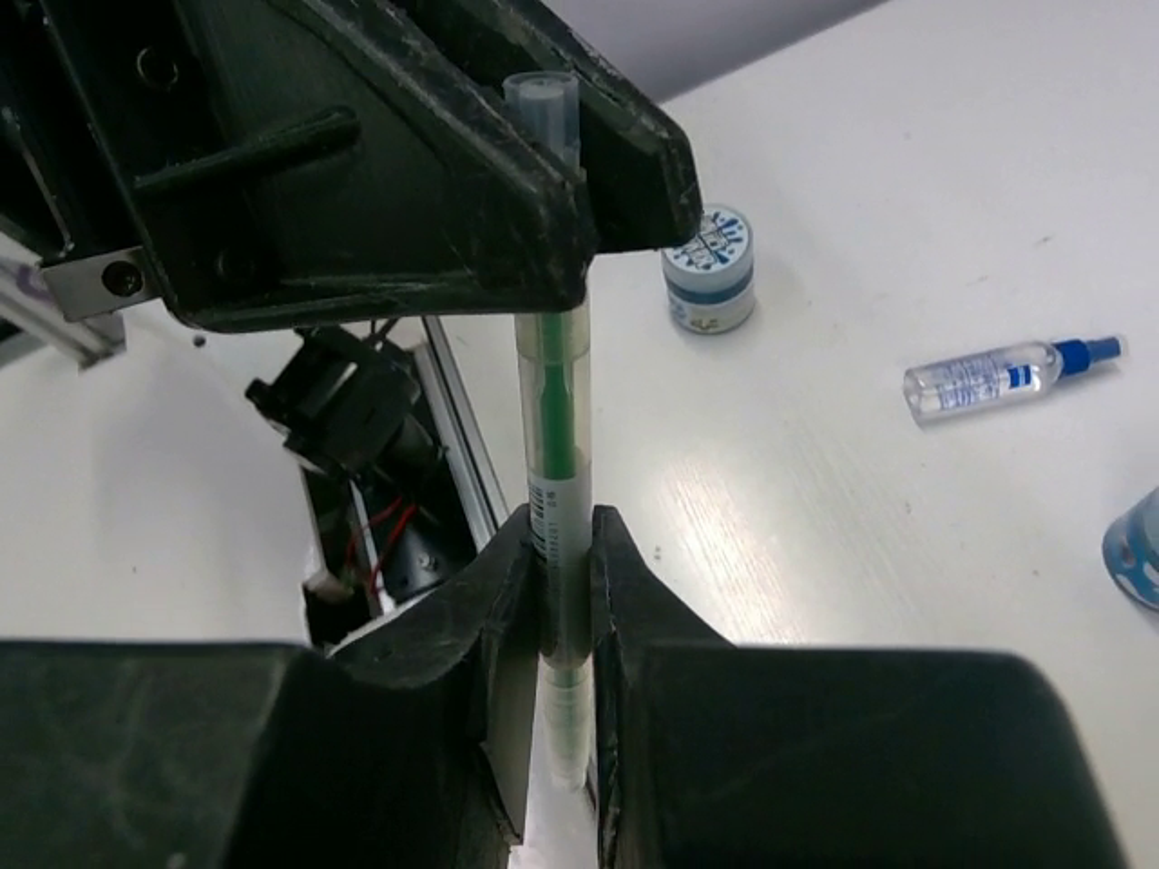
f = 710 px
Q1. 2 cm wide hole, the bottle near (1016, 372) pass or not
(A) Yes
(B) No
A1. B

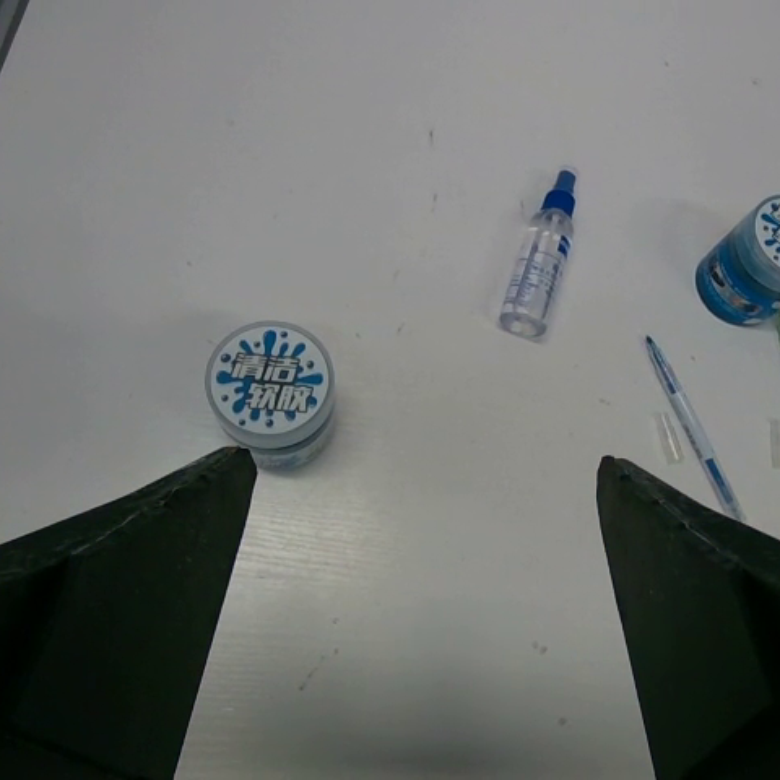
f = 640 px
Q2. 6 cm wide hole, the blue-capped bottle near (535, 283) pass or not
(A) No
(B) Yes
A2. B

